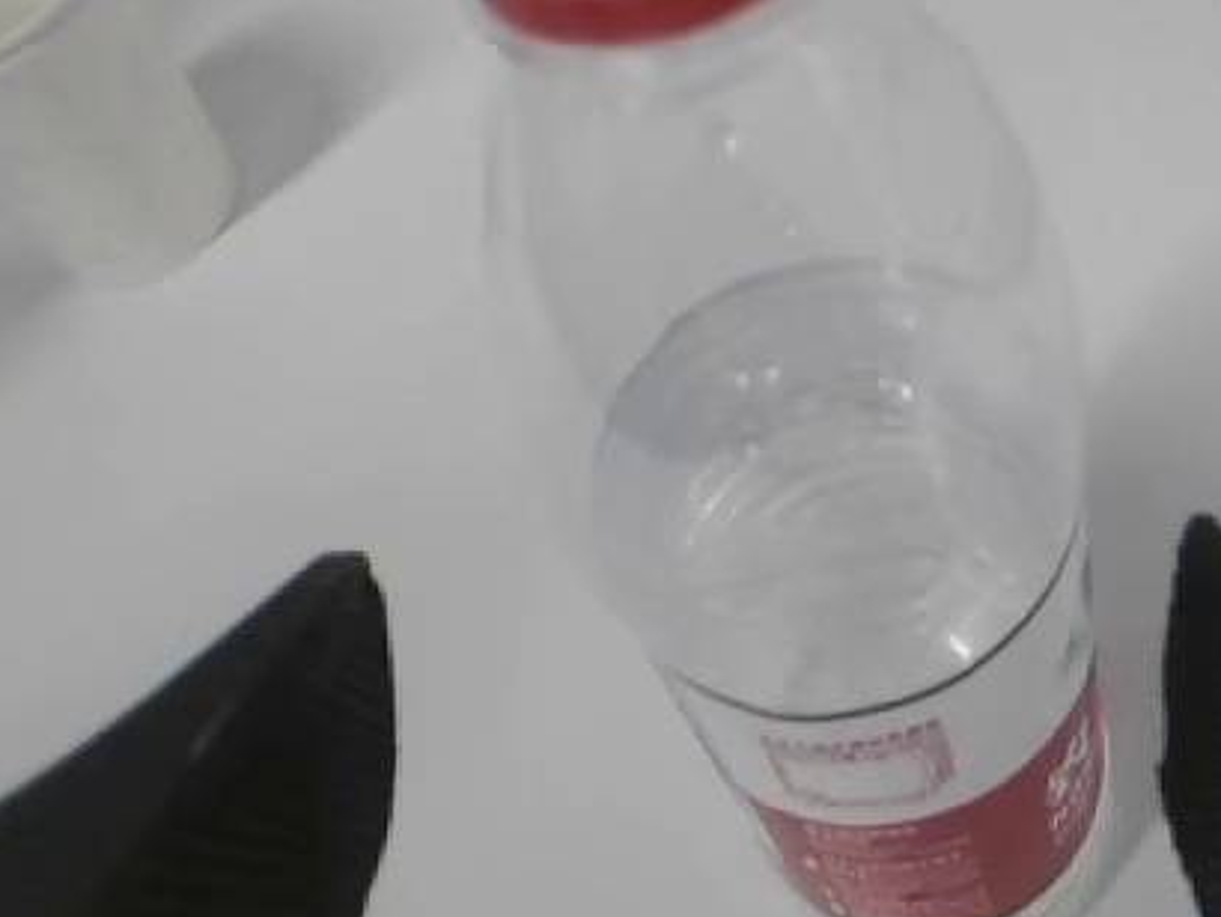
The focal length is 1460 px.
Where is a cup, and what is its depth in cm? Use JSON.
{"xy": [13, 81], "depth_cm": 33.8}
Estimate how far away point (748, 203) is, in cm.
38.7
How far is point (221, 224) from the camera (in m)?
0.42
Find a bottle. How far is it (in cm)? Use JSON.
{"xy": [865, 647], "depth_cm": 16.6}
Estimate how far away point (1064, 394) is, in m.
0.33
